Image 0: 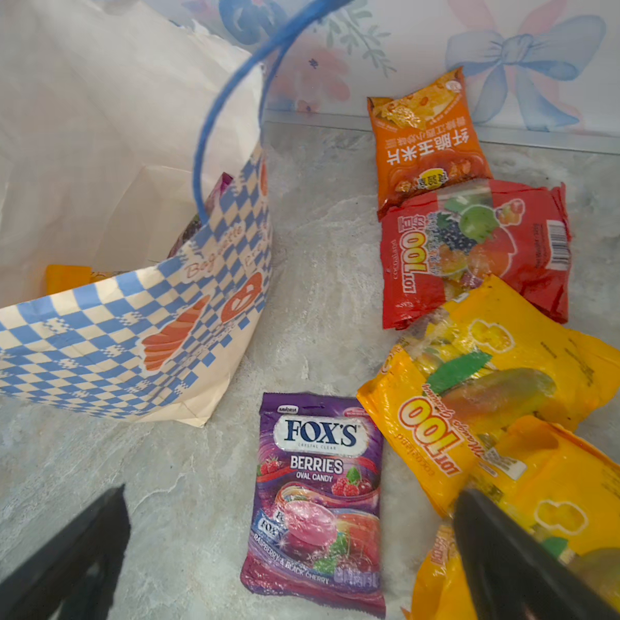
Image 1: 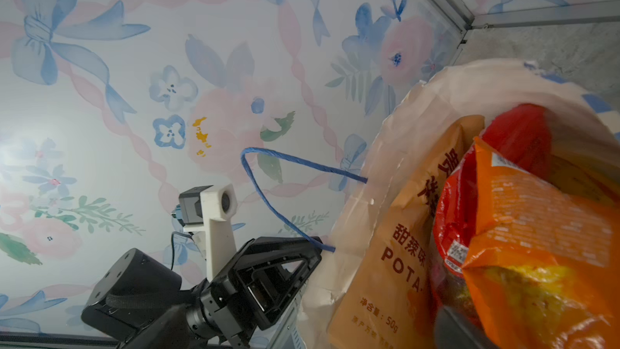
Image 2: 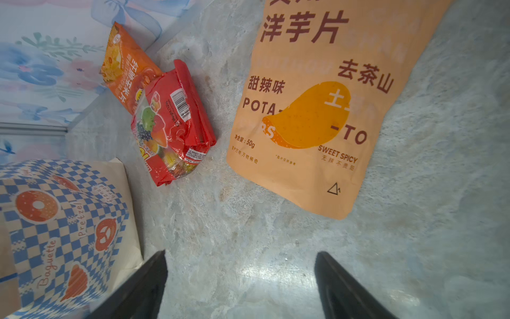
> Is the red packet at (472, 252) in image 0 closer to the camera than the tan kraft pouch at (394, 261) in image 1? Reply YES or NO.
NO.
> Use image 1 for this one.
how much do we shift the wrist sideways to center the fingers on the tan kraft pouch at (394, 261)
Right by 65 mm.
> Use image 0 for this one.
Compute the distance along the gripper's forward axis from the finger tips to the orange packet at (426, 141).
About 386 mm.
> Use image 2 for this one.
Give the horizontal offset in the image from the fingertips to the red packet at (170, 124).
Left by 114 mm.
